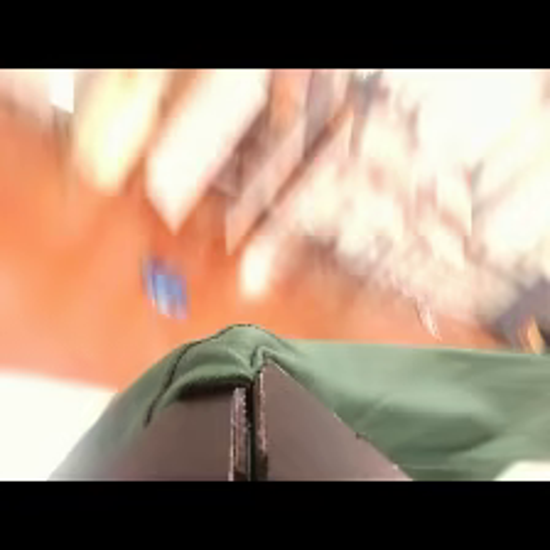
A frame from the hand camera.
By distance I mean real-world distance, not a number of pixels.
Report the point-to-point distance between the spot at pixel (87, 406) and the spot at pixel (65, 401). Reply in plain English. The real-world distance between the spot at pixel (87, 406) and the spot at pixel (65, 401) is approximately 4 cm.
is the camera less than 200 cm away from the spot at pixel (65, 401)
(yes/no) Yes.
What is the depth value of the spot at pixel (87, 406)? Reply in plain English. From the viewpoint of this photo, the spot at pixel (87, 406) is 82 cm away.
